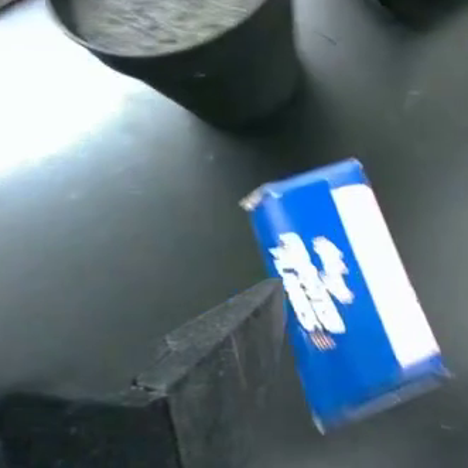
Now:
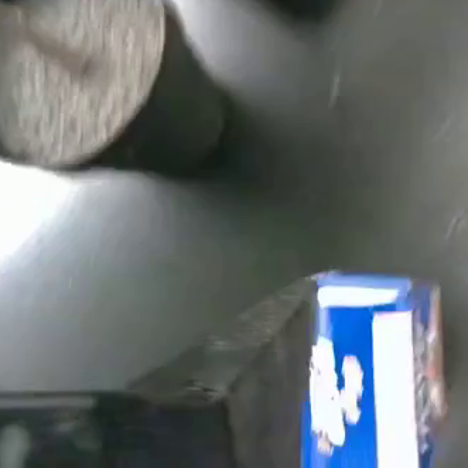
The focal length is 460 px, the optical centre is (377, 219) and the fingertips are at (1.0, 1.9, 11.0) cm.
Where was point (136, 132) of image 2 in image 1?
[210, 54]
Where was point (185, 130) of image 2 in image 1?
[253, 83]
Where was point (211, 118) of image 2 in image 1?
[281, 81]
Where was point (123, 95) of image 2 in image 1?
[216, 16]
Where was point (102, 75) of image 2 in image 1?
out of view
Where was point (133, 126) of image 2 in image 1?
[212, 45]
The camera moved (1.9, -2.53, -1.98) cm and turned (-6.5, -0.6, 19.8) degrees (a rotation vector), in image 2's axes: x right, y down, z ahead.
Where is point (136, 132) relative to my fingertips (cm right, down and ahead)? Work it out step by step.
In image 1: (210, 54)
Lens distortion: small
Corrected for the turn = (210, 54) rotated by (6.5, 0.6, -19.8) degrees = (152, 64)
Parallax in y = 64 - 132 = -68 px
Pixels from centre = 64 - 219 = -155 px
Depth = (focal length × move down - pixels from centre × move ahead) / parallax = (460 × (-2.53) - (-155) × (-1.98)) / (-68) = (-1163.8 - 306.9) / (-68) = -1470.7 / (-68) = 21.6 cm
Right of the camera = (x - centre x) × depth / focal length = (136 - 377) × 21.6 / 460 = -11.3 cm
Down from the camera = (y - centre y) × depth / focal length = (132 - 219) × 21.6 / 460 = -4.1 cm
From the fingertips = (right, down, depth) - fingertips = (-11.3, -4.1, 21.6) - (1.0, 1.9, 11.0) = (-12.3, -6.0, 10.6) cm
Would closing now pinch that exact spot? no
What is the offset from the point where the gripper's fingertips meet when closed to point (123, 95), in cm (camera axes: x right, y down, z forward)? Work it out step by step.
In image 1: (216, 16)
Lens distortion: small
Corrected for the turn = (216, 16) rotated by (6.5, 0.6, -19.8) degrees = (142, 23)
Parallax in y = 23 - 95 = -72 px
Pixels from centre = 23 - 219 = -196 px
Depth = (focal length × move down - pixels from centre × move ahead) / parallax = (460 × (-2.53) - (-196) × (-1.98)) / (-72) = (-1163.8 - 388.08) / (-72) = -1551.88 / (-72) = 21.6 cm
Right of the camera ≈ -12.1 cm
Down from the camera ≈ -5.9 cm
From the fingertips = (right, down, depth) - fingertips = (-12.1, -5.9, 21.6) - (1.0, 1.9, 11.0) = (-13.1, -7.8, 10.6) cm
Would closing now pinch that exact spot? no
